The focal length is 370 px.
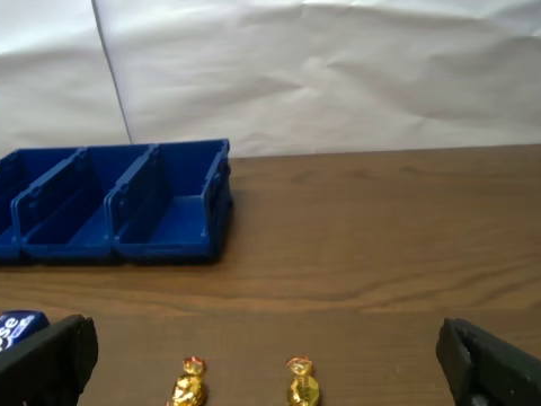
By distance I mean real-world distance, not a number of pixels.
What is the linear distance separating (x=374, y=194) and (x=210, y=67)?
0.30m

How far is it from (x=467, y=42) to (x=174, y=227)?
1.554ft

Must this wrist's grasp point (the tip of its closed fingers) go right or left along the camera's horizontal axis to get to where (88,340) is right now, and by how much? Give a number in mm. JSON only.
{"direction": "left", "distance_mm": 47}

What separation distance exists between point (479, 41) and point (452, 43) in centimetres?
3.7

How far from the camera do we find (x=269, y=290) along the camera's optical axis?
0.35 m

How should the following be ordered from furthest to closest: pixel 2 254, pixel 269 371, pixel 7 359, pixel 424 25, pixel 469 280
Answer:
1. pixel 424 25
2. pixel 2 254
3. pixel 469 280
4. pixel 269 371
5. pixel 7 359

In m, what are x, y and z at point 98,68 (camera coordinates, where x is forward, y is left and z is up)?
(0.555, 0.259, 0.203)

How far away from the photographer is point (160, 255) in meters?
0.37

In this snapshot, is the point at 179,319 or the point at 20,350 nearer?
the point at 20,350

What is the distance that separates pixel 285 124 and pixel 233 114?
84 mm

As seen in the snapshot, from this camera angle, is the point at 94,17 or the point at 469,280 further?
the point at 94,17

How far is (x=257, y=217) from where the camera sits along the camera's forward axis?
0.46 m

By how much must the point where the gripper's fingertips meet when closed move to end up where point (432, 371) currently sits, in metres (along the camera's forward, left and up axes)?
(0.167, -0.117, -0.091)

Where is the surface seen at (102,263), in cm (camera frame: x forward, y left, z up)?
(40.2, 18.4, -6.6)

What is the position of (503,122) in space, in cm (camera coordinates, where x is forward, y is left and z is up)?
(57.3, -36.3, 12.6)

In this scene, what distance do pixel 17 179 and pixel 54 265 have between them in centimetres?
16.2

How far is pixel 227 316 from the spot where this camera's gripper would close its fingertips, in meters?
0.24

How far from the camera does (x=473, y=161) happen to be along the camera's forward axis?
557 millimetres

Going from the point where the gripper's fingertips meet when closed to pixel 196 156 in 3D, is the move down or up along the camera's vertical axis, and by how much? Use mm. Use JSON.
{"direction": "up", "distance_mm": 93}

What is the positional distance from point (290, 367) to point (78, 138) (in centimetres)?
53.6

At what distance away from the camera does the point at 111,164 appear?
499 millimetres

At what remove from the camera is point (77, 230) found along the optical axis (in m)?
0.46

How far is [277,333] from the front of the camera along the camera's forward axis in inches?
12.01

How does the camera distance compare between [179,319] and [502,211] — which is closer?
[179,319]

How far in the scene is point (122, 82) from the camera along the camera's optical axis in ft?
1.86

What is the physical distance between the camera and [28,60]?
55.8 centimetres

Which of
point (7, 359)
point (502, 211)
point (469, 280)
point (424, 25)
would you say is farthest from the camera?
point (424, 25)
